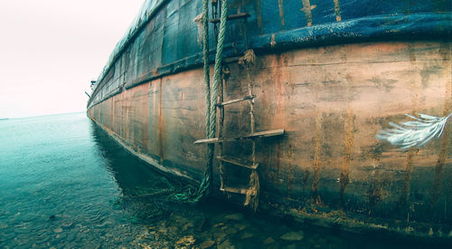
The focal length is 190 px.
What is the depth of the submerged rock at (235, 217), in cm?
264.8
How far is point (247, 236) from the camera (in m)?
2.280
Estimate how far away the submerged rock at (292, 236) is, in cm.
220.3
